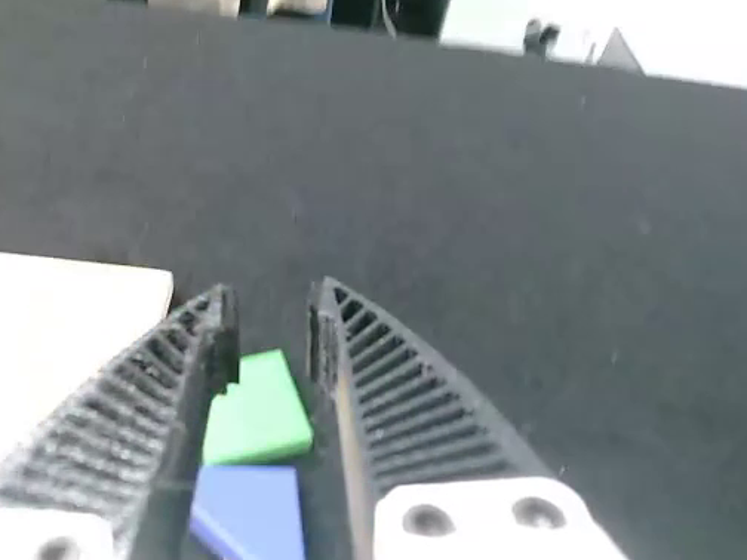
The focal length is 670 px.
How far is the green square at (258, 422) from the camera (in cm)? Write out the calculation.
Real span ≈ 3.6 cm
Endpoints: (258, 353), (258, 462)
Span in the image = 462 - 353 = 109 px
Distance from the camera = focal length · real span / span in the image = 670 · 3.6 / 109 = 22.1 cm
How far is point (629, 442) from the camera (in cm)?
22.7
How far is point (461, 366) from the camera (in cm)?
24.4
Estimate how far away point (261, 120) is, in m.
0.346
